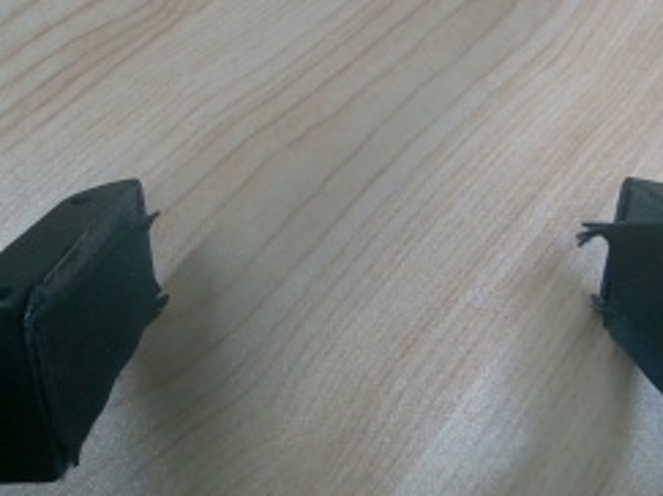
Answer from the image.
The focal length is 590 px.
point (x=615, y=50) distance from viewpoint: 13 centimetres
viewer distance to point (x=61, y=159): 12 centimetres
point (x=484, y=77) distance to camera: 12 centimetres
range to point (x=192, y=94): 12 centimetres
point (x=637, y=88) → point (x=511, y=55) length: 3 centimetres
distance camera to point (x=399, y=434): 10 centimetres
point (x=511, y=55) depth: 13 centimetres
